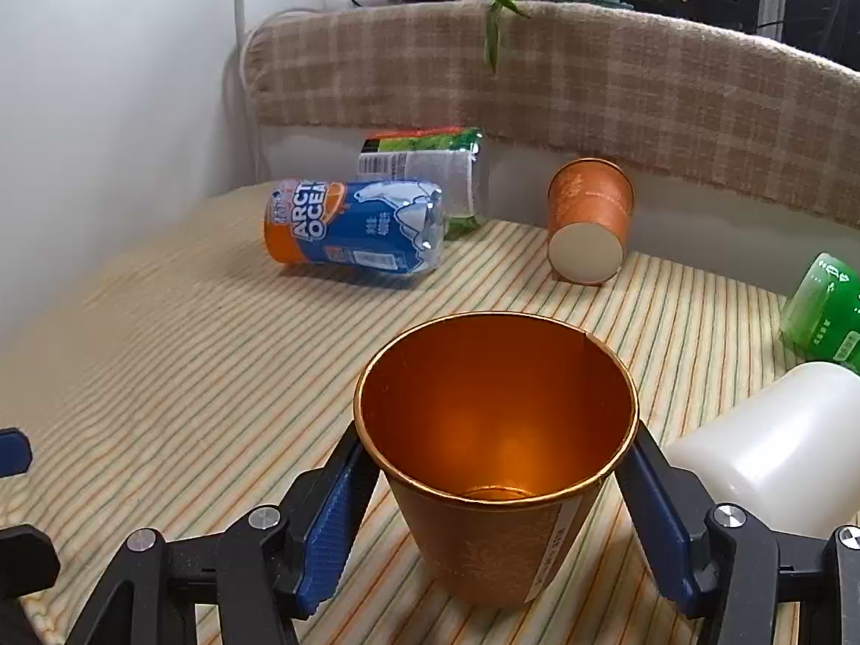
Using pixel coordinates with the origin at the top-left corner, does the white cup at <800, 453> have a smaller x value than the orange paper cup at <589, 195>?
no
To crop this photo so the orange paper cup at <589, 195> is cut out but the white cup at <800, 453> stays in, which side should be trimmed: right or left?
left
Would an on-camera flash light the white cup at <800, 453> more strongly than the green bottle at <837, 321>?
yes
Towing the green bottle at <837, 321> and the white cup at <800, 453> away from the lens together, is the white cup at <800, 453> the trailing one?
yes
